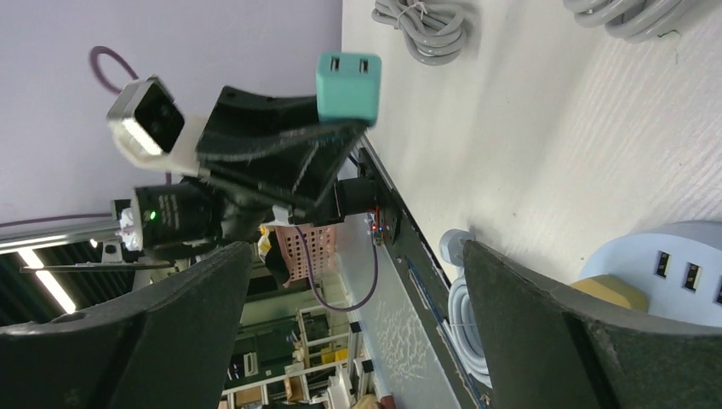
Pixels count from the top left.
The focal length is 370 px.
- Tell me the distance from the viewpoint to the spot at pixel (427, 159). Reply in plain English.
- Its depth is about 44.5 cm.
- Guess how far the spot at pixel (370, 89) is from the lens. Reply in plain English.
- Depth: 22.6 cm.
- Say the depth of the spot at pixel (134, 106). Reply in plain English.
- The depth is 24.7 cm.
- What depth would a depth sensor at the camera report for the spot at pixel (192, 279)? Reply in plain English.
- I'd say 10.1 cm.
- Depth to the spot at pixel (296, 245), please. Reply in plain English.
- Looks like 105.7 cm.
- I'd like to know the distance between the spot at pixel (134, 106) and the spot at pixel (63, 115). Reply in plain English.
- Roughly 63.0 cm in a straight line.
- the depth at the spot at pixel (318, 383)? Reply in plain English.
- 401.2 cm or so.
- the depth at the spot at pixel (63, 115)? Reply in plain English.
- Roughly 70.5 cm.
